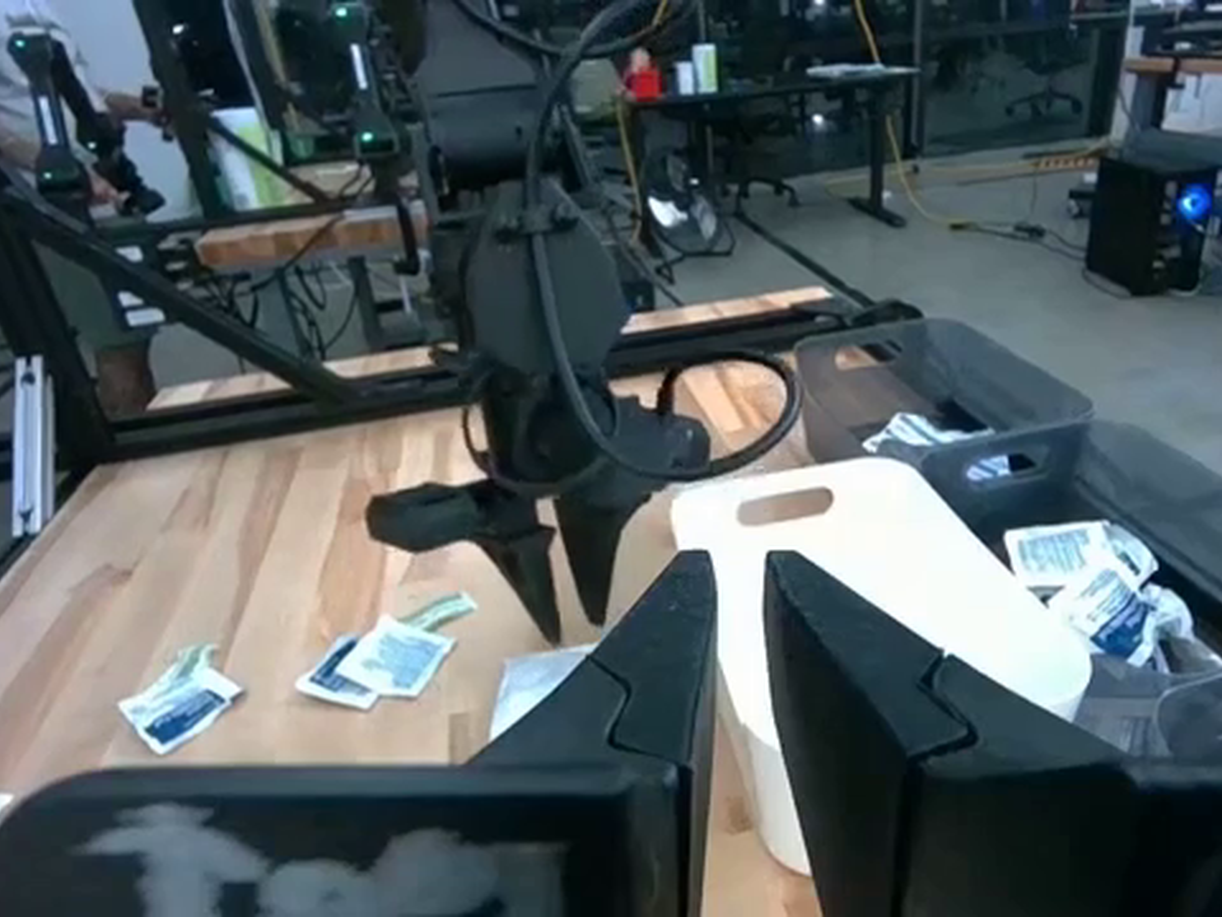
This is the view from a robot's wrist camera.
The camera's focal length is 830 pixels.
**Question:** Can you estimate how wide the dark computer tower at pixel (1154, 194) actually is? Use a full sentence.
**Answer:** The width of the dark computer tower at pixel (1154, 194) is 1.4 feet.

